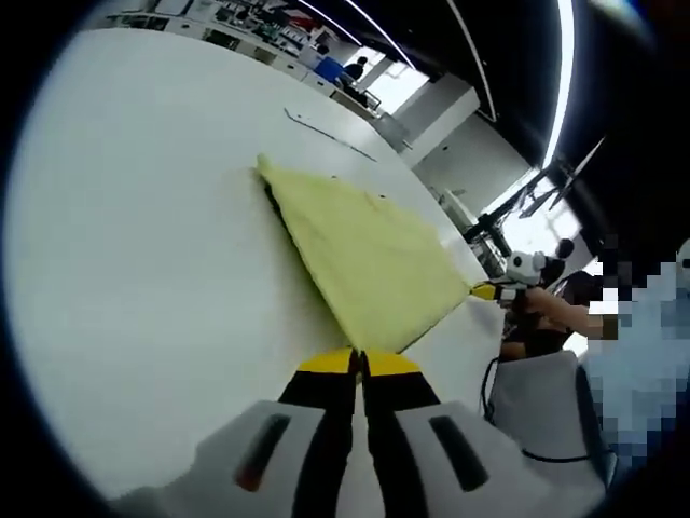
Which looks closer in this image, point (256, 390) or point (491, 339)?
point (256, 390)

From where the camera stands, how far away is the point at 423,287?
0.275 metres

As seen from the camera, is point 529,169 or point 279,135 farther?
point 529,169

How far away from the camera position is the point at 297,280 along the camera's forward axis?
0.162 meters

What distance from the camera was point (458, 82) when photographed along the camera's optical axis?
3117 millimetres

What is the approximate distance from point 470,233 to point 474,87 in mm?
4139

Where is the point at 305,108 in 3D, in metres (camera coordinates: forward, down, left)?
(0.473, -0.360, 0.124)

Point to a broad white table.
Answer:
(140, 248)

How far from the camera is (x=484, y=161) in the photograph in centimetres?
402.2

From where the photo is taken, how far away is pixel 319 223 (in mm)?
201

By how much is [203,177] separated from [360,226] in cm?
17.0

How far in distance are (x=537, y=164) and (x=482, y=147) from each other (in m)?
1.307

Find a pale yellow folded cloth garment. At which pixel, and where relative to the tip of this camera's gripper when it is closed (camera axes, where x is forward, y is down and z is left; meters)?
[372,259], offset (0.107, -0.044, -0.020)

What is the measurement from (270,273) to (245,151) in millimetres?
152

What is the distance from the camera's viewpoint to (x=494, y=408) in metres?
0.227

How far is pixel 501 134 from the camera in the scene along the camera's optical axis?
373.1 centimetres

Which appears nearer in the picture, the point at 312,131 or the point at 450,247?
the point at 312,131

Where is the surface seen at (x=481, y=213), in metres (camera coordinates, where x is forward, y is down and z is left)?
(4.174, -0.844, -2.626)

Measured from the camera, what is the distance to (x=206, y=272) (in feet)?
0.374
